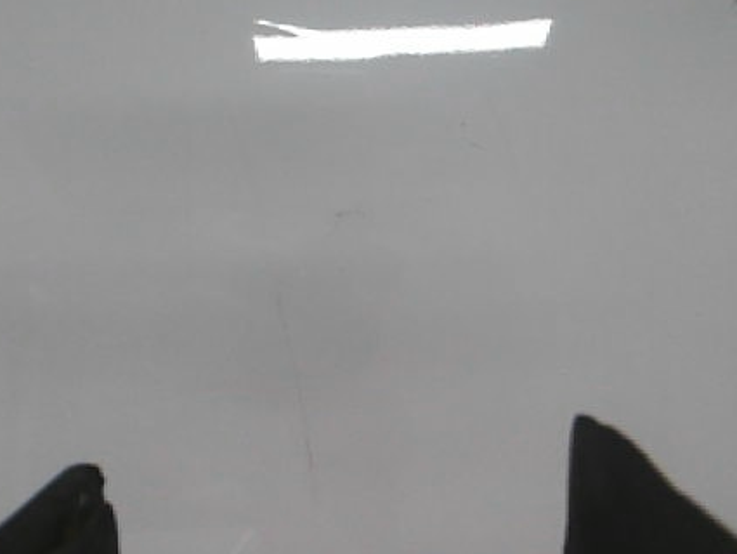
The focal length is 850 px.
| pixel (x=236, y=271) range from camera | 0.327 m |
| pixel (x=491, y=408) distance from viewpoint | 0.342 m |
| viewer distance to pixel (x=451, y=178) | 0.322 m |
| camera-to-pixel (x=196, y=483) distance | 0.345 m |
| pixel (x=479, y=30) observed depth | 0.312 m |
| pixel (x=391, y=277) distance from lens | 0.329 m |
| spatial distance pixel (x=451, y=178) to pixel (x=385, y=393) | 0.088 m |
